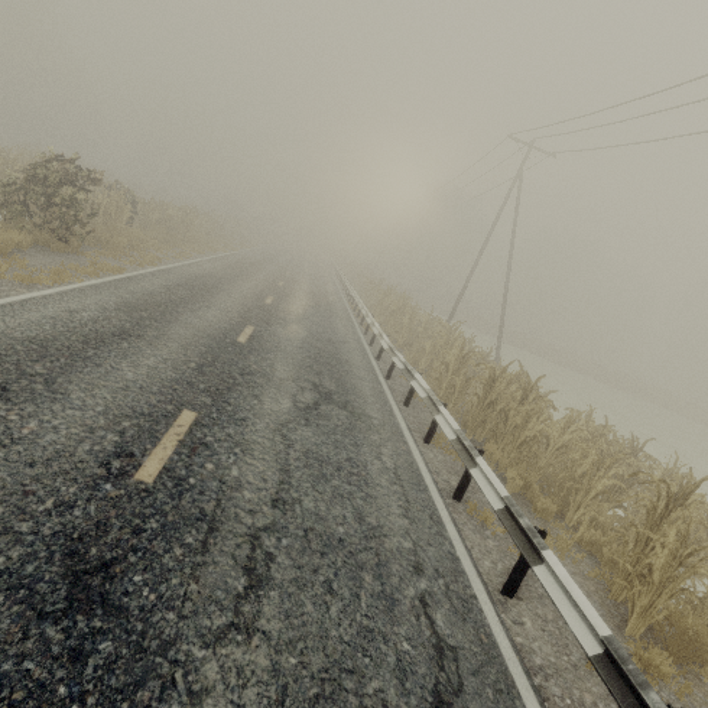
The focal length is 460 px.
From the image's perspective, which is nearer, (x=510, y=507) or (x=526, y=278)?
(x=510, y=507)

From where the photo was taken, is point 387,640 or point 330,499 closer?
point 387,640

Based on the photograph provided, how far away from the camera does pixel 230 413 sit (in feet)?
20.9

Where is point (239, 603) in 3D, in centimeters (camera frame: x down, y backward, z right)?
(185, -341, -86)

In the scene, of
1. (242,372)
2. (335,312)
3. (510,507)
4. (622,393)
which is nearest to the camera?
(510,507)

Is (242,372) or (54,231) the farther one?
(54,231)

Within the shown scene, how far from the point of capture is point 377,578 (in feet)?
14.3

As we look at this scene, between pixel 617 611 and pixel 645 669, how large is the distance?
95cm

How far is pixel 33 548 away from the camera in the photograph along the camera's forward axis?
316 centimetres

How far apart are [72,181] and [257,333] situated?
708cm

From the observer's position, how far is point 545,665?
175 inches

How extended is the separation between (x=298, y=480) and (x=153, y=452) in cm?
164

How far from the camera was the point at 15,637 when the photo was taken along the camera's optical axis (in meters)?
2.57

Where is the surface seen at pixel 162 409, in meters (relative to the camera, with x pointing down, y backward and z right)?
(0.70, -5.74, -2.40)

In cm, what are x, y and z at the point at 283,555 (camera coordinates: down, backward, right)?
(180, -410, -63)

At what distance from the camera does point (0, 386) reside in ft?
16.1

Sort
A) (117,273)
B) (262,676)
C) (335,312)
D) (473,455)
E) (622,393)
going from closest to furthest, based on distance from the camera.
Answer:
1. (262,676)
2. (473,455)
3. (117,273)
4. (335,312)
5. (622,393)

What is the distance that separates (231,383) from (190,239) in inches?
801

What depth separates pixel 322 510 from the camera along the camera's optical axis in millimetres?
5048

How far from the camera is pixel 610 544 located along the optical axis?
282 inches

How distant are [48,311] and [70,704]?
6.86m
